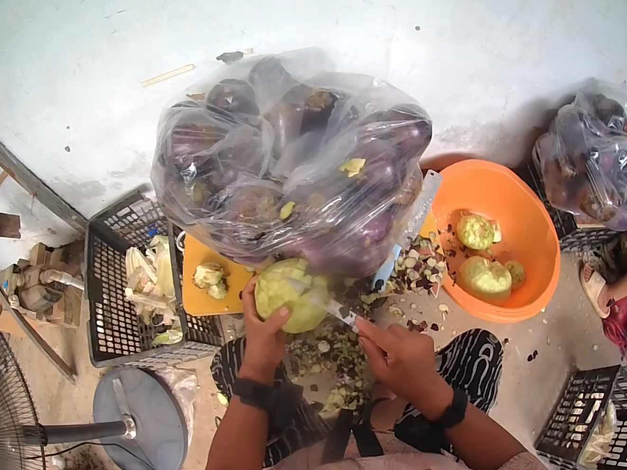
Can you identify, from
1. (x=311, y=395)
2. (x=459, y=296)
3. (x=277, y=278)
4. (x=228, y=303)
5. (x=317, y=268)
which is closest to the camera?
(x=277, y=278)

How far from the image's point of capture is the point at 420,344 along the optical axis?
0.295m

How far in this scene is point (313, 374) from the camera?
775 mm

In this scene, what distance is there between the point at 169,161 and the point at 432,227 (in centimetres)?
55.3

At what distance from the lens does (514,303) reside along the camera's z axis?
26.63 inches

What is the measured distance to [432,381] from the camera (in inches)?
11.20

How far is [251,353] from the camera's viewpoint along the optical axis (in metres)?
0.376

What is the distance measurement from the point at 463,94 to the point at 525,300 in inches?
24.63

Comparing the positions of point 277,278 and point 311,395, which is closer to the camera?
point 277,278

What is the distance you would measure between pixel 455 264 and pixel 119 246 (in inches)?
45.13

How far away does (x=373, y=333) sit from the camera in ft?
1.077

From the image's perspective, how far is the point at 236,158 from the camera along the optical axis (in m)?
0.404

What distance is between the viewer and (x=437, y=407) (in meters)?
0.275

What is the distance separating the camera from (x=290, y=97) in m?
0.474

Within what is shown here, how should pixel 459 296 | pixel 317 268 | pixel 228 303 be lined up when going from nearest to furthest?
pixel 317 268 → pixel 228 303 → pixel 459 296

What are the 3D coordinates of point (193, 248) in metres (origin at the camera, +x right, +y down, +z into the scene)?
(-0.274, 0.026, 0.627)

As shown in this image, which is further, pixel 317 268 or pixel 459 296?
pixel 459 296

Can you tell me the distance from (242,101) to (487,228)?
2.585 ft

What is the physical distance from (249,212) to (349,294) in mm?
283

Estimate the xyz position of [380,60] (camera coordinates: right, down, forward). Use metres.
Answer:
(0.150, -0.418, 0.589)

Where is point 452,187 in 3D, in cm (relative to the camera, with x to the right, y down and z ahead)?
(47.7, -17.2, 91.8)

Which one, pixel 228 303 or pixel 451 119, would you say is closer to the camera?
pixel 228 303

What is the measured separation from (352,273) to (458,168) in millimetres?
610
